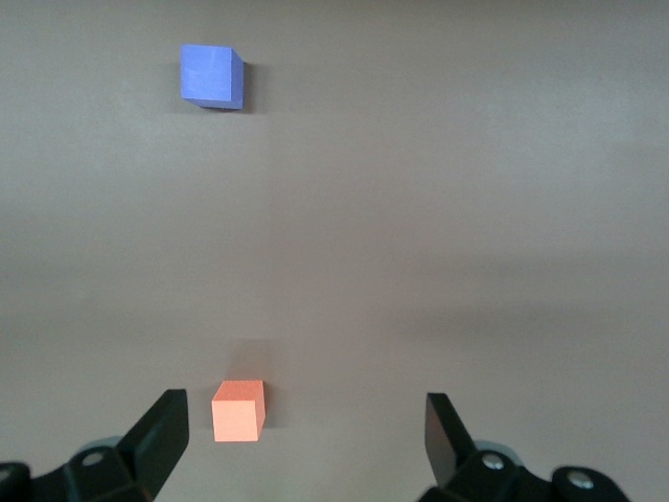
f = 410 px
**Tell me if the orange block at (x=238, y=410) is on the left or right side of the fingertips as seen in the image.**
Left.

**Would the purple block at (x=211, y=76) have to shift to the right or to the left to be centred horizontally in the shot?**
Right.

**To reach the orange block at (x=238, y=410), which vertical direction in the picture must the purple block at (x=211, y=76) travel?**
Down.

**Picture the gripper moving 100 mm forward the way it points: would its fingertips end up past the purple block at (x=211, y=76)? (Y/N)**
N.

